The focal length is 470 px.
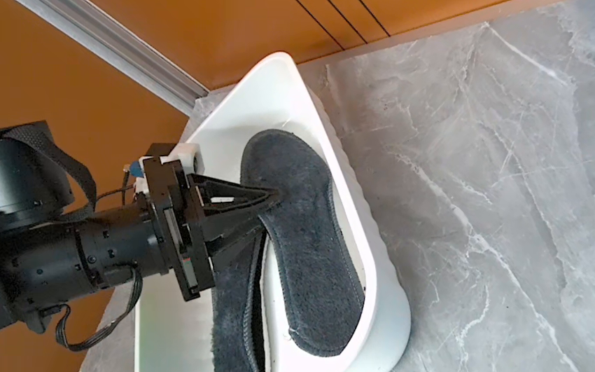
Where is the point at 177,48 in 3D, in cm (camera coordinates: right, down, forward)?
(-16.8, -18.6, 76.8)

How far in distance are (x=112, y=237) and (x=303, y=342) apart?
16.0cm

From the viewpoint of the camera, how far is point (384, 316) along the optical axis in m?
0.287

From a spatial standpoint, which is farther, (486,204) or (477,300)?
(486,204)

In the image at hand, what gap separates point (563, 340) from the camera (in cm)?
25.1

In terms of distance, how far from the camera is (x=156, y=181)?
1.270 feet

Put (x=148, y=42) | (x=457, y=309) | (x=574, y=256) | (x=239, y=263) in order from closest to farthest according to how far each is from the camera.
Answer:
(x=574, y=256), (x=457, y=309), (x=239, y=263), (x=148, y=42)

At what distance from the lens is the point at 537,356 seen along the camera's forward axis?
0.846ft

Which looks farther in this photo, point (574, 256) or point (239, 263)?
point (239, 263)

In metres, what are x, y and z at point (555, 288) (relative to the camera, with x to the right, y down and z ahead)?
(0.162, 0.060, 0.269)

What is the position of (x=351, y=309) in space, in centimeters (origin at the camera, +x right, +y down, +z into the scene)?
(4.3, 8.9, 35.7)

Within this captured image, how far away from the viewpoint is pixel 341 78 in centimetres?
54.7

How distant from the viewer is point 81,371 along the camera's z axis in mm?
688

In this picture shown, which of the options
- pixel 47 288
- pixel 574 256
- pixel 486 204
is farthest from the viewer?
pixel 47 288

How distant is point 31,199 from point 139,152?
1.462ft

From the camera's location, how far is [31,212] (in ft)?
1.188

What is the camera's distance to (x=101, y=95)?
2.549 feet

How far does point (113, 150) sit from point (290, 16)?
0.352 m

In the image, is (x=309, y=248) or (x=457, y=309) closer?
(x=457, y=309)

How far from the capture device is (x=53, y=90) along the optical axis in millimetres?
740

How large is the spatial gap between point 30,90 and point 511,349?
0.692m

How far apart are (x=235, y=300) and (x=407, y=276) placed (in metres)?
0.180

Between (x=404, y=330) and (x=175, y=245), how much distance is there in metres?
0.185
